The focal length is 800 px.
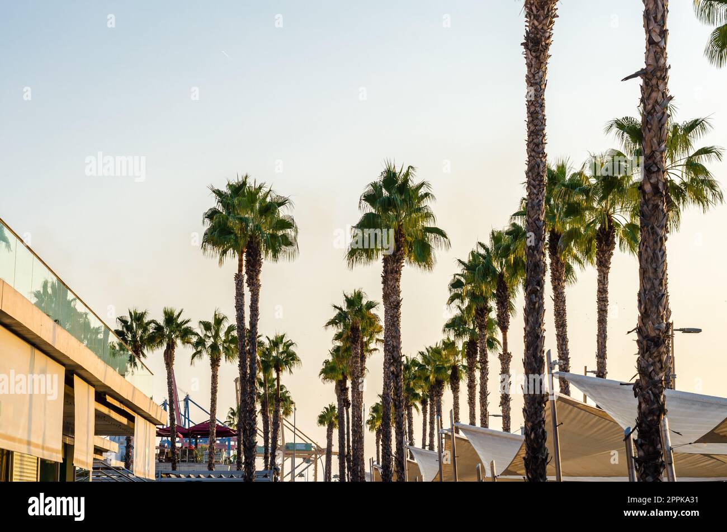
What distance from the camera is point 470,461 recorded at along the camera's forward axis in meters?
44.0

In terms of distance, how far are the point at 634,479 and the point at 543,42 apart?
40.7 ft

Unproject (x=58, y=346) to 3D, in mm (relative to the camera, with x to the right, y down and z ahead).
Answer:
(-7779, 2053, 20453)

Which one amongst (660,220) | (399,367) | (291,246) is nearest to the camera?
(660,220)

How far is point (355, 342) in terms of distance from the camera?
195 feet

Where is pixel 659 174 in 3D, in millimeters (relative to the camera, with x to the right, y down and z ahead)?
(5742, -1768, 15555)

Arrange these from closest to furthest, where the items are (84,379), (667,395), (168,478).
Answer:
(667,395), (84,379), (168,478)

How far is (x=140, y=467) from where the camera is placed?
36.9m

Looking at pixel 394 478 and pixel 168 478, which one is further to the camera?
pixel 168 478

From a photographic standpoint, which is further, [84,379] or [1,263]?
[84,379]

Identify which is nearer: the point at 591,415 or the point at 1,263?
the point at 1,263

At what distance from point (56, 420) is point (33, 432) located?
191 cm

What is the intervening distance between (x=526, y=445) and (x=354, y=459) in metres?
38.4

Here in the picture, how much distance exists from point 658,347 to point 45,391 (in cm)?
1484

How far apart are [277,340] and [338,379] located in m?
8.02

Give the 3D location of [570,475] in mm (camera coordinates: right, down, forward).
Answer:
(9348, 9461, 36188)

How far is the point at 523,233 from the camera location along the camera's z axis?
3759cm

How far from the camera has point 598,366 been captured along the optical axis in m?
31.8

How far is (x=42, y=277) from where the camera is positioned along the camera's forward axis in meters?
19.4

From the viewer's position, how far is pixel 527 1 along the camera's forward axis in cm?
2252

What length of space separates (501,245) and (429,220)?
20.6ft

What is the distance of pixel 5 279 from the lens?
16.9m

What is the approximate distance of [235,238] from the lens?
40.5 metres
